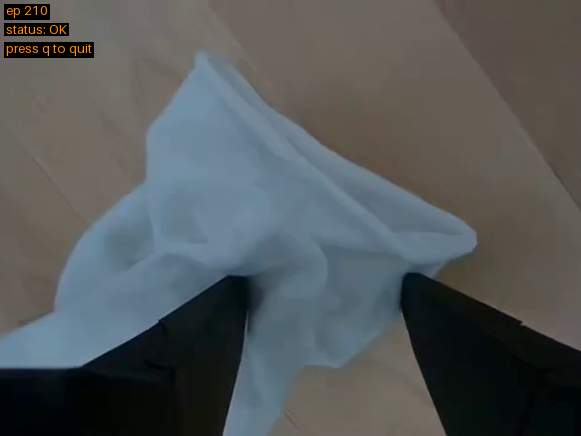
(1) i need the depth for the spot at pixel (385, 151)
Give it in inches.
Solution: 4.4
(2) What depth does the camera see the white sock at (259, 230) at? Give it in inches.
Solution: 4.3
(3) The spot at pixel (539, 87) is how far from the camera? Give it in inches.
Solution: 4.1
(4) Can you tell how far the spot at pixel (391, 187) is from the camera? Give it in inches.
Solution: 4.2
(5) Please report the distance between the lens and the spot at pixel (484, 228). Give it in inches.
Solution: 4.4
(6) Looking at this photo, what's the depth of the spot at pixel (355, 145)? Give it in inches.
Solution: 4.4
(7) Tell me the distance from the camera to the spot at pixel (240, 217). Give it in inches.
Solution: 4.3
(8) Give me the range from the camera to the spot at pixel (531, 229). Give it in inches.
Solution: 4.4
